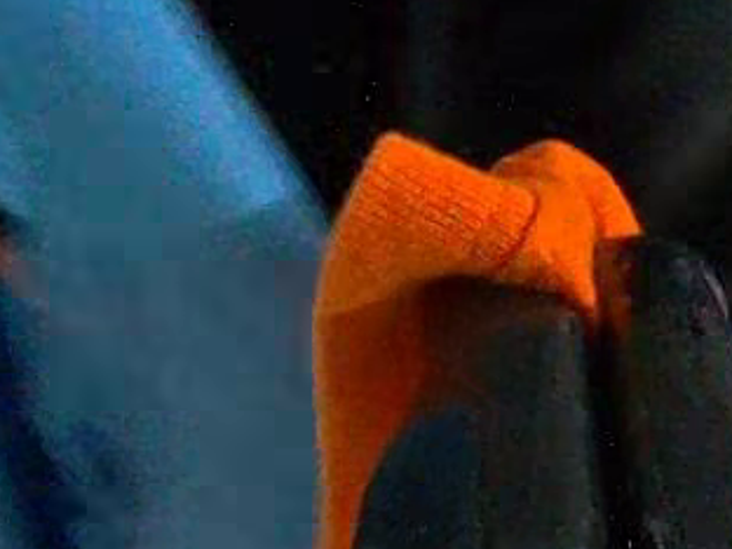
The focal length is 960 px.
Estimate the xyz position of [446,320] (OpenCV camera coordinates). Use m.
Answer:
(0.007, 0.004, 0.078)

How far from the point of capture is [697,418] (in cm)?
6.2

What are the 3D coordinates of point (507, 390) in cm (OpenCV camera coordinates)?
(1.0, 0.8, 6.7)

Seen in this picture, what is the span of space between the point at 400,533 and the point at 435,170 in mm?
29

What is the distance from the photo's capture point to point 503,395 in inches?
2.62

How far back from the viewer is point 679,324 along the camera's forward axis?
71mm

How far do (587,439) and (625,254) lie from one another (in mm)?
23

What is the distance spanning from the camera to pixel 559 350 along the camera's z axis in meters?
0.071

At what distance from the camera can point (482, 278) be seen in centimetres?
7.7

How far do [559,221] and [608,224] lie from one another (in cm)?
1.4

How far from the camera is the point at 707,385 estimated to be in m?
0.065

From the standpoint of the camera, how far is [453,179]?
7.5 cm

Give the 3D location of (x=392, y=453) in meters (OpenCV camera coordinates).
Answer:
(0.002, 0.013, 0.068)

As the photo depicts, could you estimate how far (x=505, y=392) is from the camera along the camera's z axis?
0.219 feet

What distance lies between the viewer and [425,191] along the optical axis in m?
0.075
